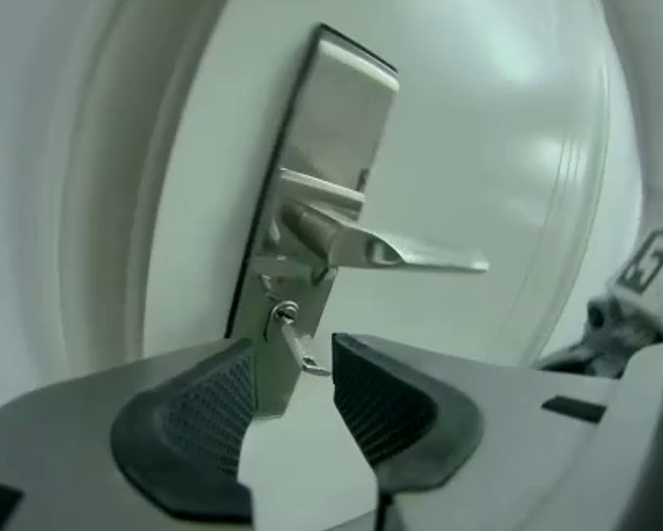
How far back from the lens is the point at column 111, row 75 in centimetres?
10.4
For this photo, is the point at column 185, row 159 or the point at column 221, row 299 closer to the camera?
point at column 185, row 159
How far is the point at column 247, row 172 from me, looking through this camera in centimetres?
13.3
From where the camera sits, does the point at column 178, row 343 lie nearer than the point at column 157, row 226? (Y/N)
N
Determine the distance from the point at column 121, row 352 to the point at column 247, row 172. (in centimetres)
20.6
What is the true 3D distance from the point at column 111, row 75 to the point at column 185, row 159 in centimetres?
11.1
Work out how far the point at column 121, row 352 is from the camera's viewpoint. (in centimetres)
18.0
